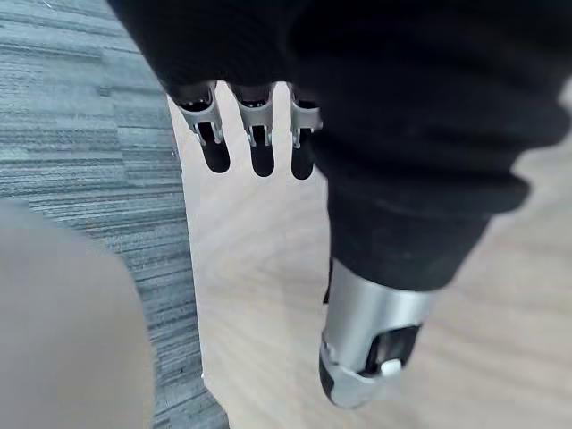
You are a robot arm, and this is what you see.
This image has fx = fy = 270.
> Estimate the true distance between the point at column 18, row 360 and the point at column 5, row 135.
0.601 meters
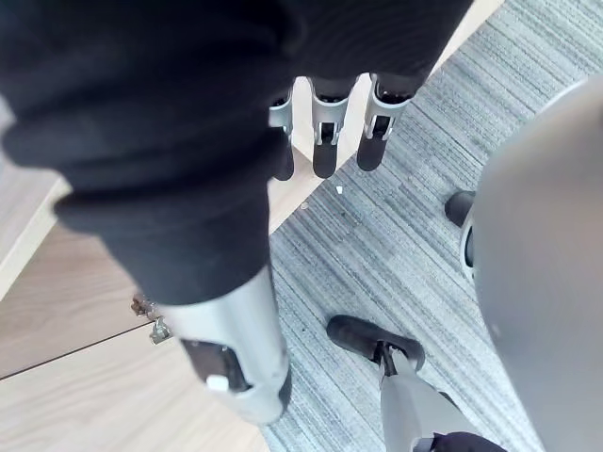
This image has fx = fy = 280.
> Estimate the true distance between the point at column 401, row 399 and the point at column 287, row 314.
0.315 meters
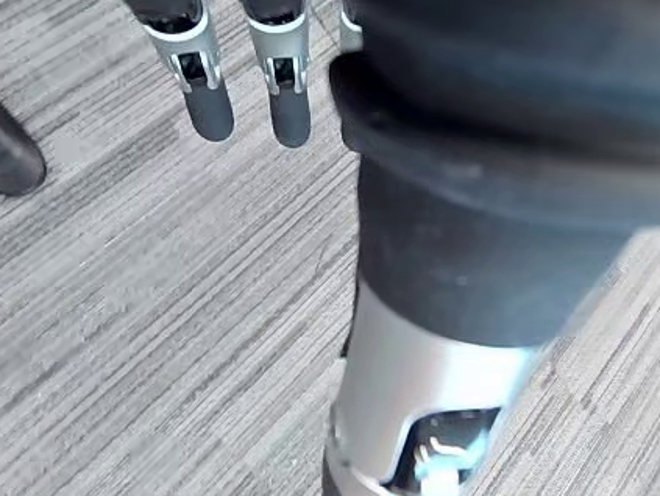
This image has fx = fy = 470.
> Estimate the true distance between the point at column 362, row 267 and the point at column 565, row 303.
0.031 meters
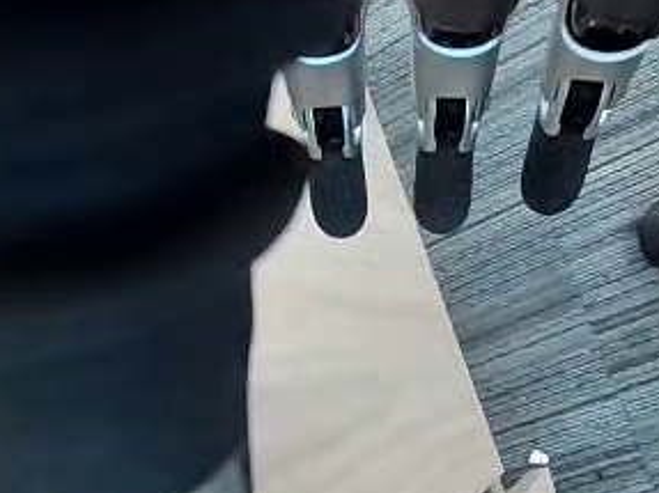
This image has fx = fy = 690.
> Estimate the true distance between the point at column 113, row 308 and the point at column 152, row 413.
0.016 meters
